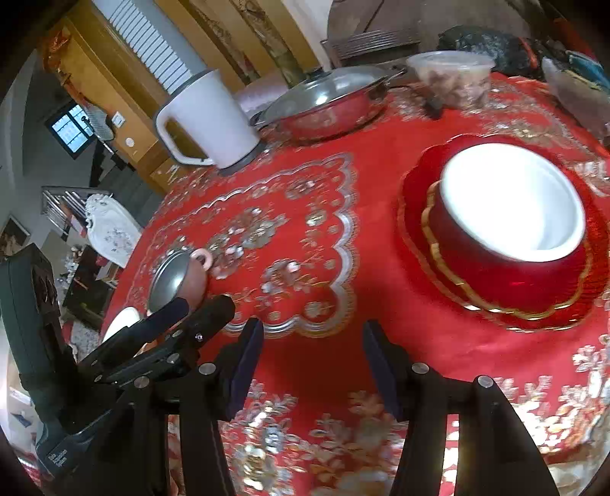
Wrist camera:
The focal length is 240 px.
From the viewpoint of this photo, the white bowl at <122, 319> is 289 millimetres away.
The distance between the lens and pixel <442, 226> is 153 millimetres.
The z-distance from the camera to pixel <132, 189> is 2577 millimetres.
